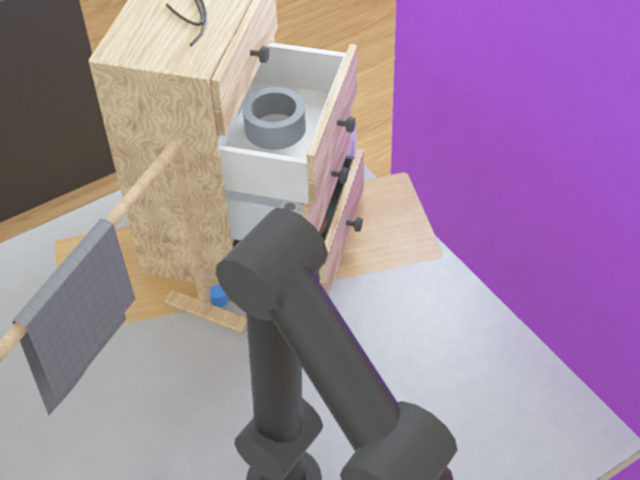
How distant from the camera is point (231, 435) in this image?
5.217 ft

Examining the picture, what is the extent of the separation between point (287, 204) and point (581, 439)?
2.017 feet

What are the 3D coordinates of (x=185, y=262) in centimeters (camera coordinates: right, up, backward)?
(-23.5, -3.9, -176.3)

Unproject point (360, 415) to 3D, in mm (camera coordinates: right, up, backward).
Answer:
(42, -180, -1037)

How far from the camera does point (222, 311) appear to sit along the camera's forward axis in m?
1.742

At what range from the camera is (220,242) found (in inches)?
66.80

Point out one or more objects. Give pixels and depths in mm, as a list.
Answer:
- cylinder (218, 296): 1746 mm

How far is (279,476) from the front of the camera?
137.8 centimetres

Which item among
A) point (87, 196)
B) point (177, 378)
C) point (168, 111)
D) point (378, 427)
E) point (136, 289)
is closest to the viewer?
point (378, 427)

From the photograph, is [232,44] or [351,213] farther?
[351,213]

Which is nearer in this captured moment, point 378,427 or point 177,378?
point 378,427

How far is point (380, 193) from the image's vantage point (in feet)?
6.362

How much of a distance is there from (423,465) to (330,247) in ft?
2.363

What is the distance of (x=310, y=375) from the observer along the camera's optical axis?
107.0 cm

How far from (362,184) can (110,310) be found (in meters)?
0.657

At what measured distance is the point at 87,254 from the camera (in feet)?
4.303

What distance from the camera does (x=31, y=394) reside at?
5.422 feet

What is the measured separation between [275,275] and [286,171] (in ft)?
1.639
